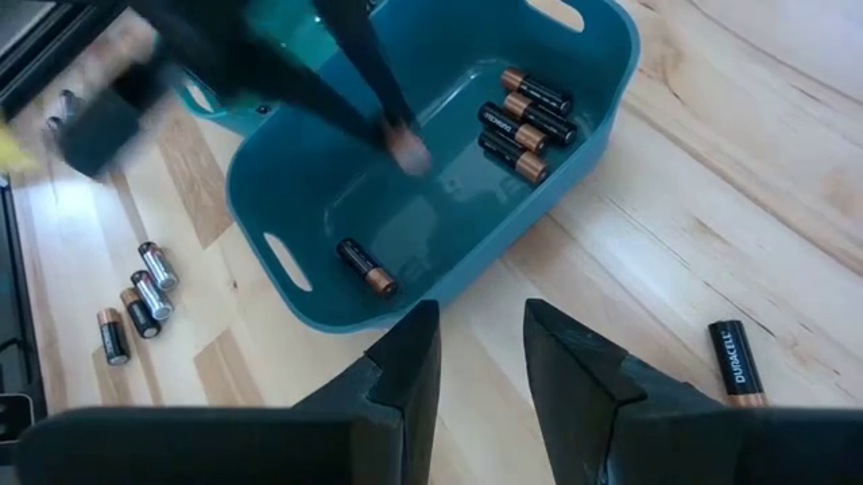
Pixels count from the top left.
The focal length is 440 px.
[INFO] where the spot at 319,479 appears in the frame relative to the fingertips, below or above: Below
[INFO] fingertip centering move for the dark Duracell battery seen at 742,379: Right 0.121 m, then down 0.064 m
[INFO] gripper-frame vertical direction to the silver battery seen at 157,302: Down
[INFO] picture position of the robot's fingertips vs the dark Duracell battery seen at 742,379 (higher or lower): Higher
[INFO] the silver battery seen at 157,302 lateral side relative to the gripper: Left
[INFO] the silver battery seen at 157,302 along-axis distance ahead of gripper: 0.203 m
